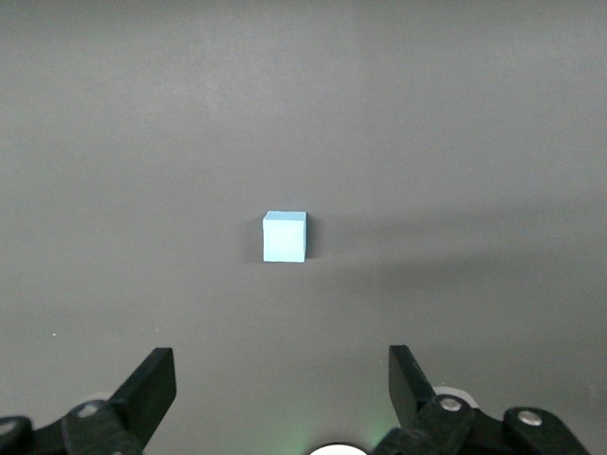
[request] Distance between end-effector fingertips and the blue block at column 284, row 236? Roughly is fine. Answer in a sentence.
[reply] Distance from the claw tips to the blue block at column 284, row 236 is estimated at 36 cm.
